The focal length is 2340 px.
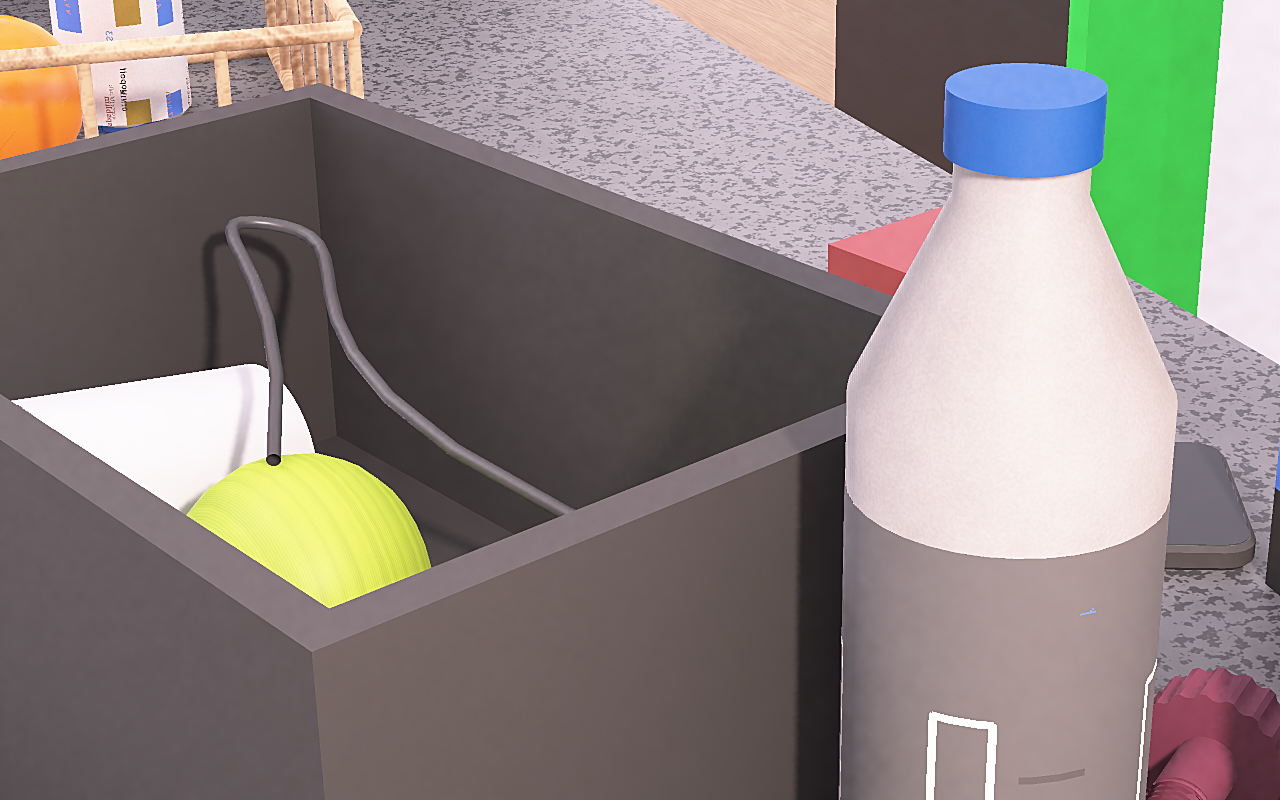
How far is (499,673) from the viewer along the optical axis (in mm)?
453

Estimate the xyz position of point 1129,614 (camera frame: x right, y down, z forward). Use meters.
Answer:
(0.095, 0.042, 0.456)

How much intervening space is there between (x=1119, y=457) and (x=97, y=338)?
0.373 meters

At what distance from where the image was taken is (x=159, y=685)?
0.477 m

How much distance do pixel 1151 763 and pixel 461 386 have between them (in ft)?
0.810

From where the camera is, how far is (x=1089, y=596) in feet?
1.468

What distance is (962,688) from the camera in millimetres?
456

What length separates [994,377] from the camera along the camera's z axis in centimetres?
43.4

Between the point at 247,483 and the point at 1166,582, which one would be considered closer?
the point at 247,483

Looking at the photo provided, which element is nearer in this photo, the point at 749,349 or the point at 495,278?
the point at 749,349

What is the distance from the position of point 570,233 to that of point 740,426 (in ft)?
0.254

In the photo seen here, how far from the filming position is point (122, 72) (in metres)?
1.079

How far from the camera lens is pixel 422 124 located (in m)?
0.705

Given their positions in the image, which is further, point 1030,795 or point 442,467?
point 442,467

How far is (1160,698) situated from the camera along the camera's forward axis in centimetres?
56.5

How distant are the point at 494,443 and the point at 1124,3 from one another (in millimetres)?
2179

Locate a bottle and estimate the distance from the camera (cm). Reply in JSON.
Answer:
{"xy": [1007, 478], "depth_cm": 43.5}

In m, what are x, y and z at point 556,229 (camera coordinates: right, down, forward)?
(-0.023, -0.047, 0.651)
